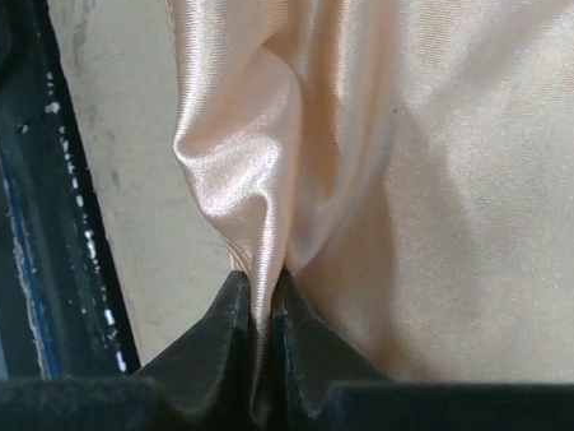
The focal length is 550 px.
please estimate depth for point (476, 213)
I need it in cm.
Roughly 14.1 cm from the viewpoint.
Depth-wise, point (110, 318) or point (274, 227): which comes first?
Point (274, 227) is closest.
Are the camera and point (117, 82) less than 12 cm apart? Write 1 for yes and 0 for no.
0
How much distance separates the camera from point (294, 31) (cm)?
It's roughly 15.5 cm from the lens.
What's the as-the-crow-flies distance from point (344, 54) to point (476, 213) (cm)?
Roughly 5.7 cm.
What's the range from the camera to point (103, 149) (cm)?
Roughly 25.0 cm from the viewpoint.
Please tell me the depth of point (344, 54) as seen from the camera. I need it in cm.
Estimated at 15.6 cm.
